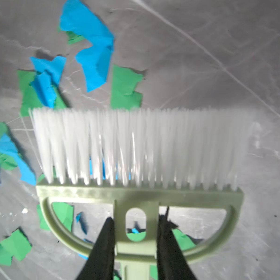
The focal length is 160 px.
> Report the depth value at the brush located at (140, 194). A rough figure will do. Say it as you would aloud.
eight centimetres
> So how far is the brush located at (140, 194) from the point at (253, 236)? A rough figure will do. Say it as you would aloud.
eighteen centimetres
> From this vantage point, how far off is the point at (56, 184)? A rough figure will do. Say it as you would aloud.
eight centimetres
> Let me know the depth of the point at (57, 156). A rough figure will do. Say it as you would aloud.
eight centimetres
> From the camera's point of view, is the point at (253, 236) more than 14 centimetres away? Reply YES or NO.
YES
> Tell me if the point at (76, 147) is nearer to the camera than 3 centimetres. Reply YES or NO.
NO
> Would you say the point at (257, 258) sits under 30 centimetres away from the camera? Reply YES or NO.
YES
